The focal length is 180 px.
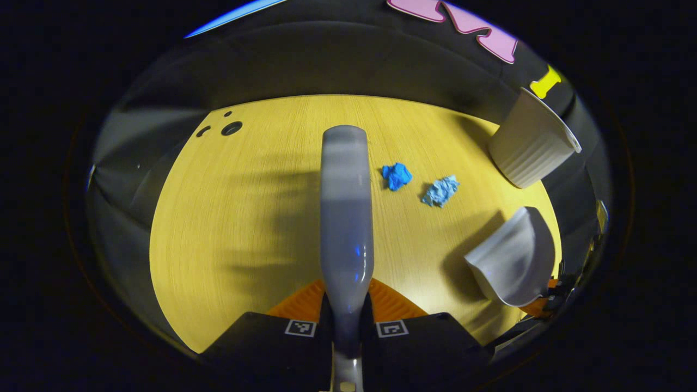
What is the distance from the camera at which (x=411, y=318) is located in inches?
2.49

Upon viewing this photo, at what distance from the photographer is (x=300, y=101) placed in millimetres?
344

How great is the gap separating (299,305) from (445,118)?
522mm

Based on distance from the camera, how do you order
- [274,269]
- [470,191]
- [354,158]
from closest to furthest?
1. [354,158]
2. [274,269]
3. [470,191]

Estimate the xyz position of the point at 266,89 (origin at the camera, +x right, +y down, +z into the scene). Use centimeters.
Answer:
(-19.3, -29.5, 29.8)

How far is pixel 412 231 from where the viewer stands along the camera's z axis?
0.22m

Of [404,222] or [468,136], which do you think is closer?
[404,222]

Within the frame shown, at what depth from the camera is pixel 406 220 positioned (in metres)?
0.22

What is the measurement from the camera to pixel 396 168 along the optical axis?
0.23m

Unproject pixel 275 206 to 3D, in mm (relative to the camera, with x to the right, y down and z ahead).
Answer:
(-95, 10, 216)

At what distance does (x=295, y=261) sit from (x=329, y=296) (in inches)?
4.08

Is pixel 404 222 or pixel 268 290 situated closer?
pixel 268 290

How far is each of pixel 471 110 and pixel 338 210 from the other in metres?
0.59

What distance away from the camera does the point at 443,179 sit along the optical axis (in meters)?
0.25

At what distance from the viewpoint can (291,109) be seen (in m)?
0.33

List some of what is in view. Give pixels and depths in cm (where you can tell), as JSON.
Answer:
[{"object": "yellow desktop", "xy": [245, 218], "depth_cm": 20.3}, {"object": "bin", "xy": [531, 141]}, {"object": "grey broom", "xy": [345, 218], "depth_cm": 10.7}, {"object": "dustpan", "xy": [514, 261]}]

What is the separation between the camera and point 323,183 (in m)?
0.12

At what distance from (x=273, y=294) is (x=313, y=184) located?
171 millimetres
